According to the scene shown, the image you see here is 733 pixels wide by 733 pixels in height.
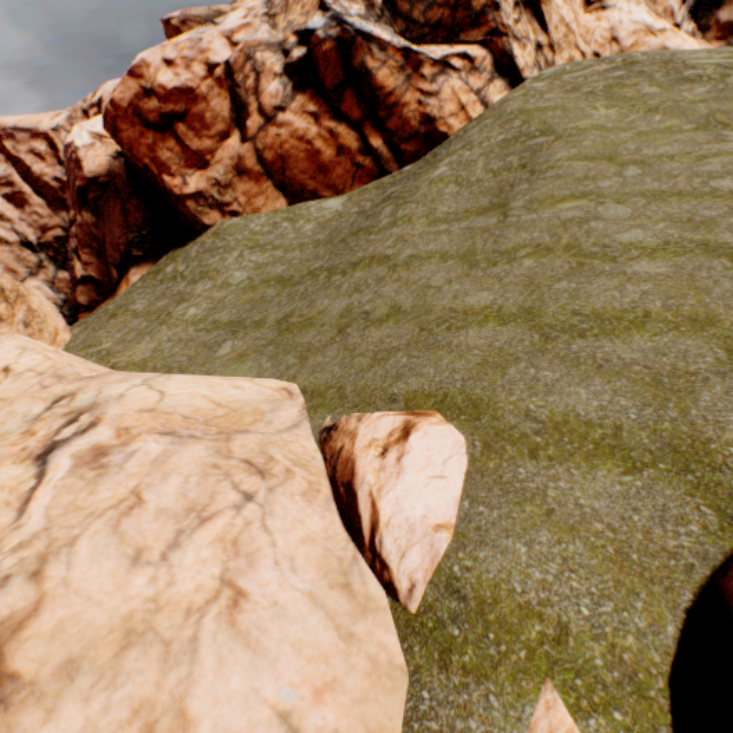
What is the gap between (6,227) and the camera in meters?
47.4

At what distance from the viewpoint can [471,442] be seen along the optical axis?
7434 millimetres

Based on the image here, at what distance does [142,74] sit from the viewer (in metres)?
26.6

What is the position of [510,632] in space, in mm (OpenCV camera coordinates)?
(1608, 2928, 5065)

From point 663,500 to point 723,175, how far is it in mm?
11485

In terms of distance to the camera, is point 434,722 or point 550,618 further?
point 550,618

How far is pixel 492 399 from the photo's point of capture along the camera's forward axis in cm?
805

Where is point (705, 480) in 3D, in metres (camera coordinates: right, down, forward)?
(4.36, 1.44, 5.64)

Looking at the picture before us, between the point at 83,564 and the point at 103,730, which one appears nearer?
the point at 103,730

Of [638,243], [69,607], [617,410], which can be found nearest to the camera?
[69,607]

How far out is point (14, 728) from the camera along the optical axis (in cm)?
523

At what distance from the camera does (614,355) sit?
7.81 metres

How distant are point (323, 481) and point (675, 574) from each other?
17.8ft

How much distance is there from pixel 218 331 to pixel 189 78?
19.2 m

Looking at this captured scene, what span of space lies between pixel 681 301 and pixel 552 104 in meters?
17.2

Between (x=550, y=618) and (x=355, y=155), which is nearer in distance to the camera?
(x=550, y=618)

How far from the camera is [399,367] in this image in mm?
10149

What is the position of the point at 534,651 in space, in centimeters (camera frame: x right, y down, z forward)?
(179, 301, 486)

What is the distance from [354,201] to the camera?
980 inches

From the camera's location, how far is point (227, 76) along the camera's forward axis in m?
26.0

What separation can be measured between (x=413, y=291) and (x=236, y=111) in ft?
69.8

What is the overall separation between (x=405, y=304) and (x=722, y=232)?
303 inches

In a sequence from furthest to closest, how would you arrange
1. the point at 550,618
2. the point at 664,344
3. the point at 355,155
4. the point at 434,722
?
the point at 355,155 → the point at 664,344 → the point at 550,618 → the point at 434,722
